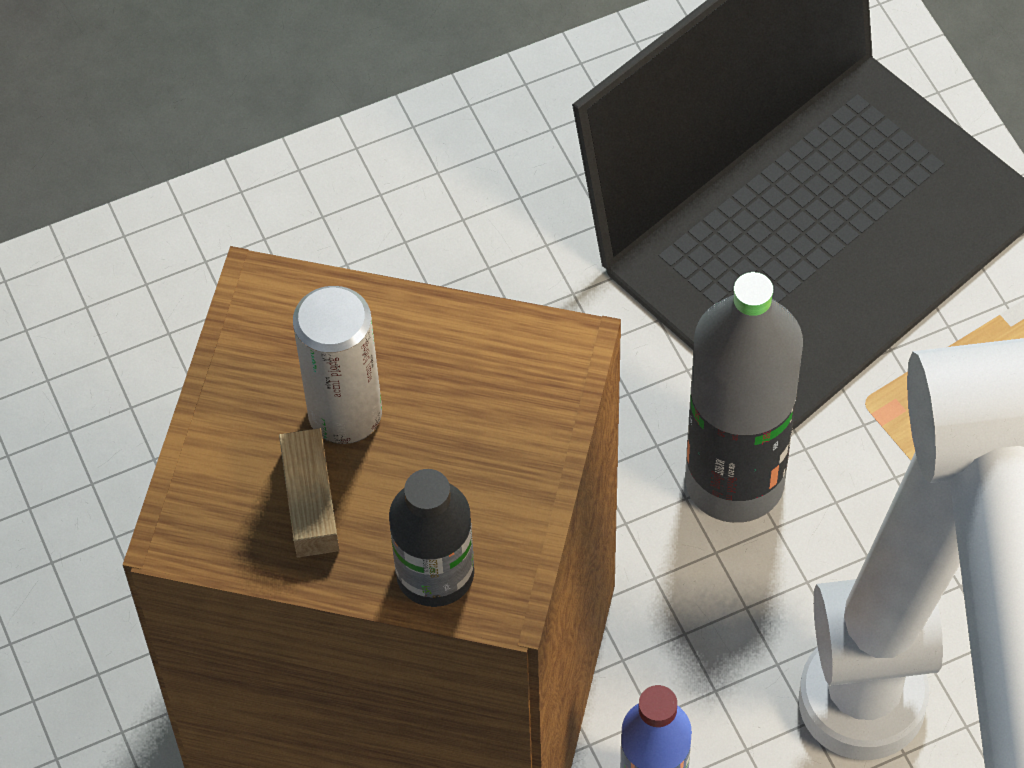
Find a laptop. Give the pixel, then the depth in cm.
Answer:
(788,181), 265.1 cm

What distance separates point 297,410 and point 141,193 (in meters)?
0.685

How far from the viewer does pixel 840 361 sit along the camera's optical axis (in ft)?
8.374

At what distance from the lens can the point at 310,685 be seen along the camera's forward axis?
208.4 centimetres

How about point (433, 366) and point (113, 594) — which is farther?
point (113, 594)

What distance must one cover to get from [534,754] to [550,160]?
754 millimetres

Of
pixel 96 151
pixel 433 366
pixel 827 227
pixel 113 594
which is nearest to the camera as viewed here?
pixel 433 366

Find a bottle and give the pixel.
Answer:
(656, 732)

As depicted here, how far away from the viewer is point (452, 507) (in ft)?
6.200

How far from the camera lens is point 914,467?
6.085 ft

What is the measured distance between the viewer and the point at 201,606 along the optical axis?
6.587ft

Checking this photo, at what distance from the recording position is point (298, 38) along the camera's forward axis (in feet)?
12.725

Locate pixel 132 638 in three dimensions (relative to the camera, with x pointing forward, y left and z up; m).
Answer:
(2.441, 0.324, -0.218)

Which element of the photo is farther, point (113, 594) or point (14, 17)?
point (14, 17)

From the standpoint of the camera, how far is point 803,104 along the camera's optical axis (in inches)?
105.71

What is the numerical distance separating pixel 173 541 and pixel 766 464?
2.003ft

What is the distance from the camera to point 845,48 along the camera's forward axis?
2.683m

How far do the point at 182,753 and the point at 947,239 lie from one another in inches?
33.81

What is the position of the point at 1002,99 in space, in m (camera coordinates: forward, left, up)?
(3.803, -0.653, 0.379)
